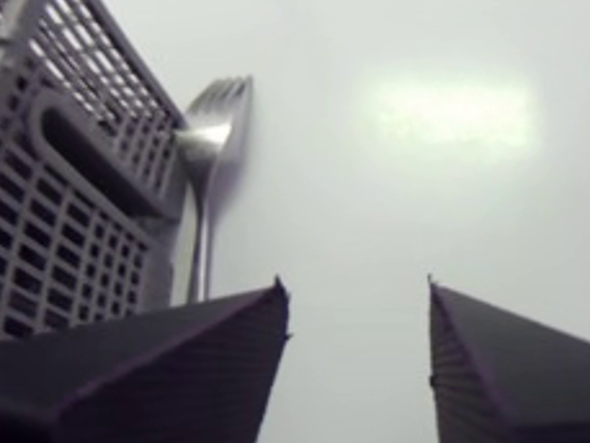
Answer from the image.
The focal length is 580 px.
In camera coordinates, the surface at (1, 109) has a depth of 13.7 centimeters.
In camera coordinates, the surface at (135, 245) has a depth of 20.0 centimeters.
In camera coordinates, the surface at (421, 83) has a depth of 23.8 centimeters.
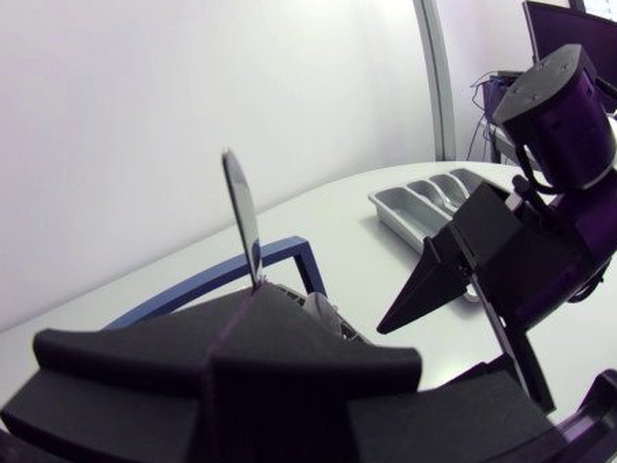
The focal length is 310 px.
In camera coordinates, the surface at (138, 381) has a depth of 3.5 centimeters.
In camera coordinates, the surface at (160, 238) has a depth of 69.8 centimeters.
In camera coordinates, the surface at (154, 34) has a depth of 53.7 centimeters.
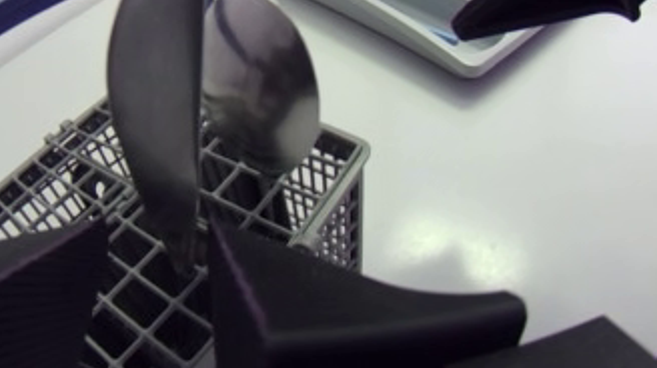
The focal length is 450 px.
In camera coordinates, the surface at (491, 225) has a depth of 29.4 centimeters.
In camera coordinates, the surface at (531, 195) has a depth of 30.5 centimeters.
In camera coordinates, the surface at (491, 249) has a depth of 28.2 centimeters.
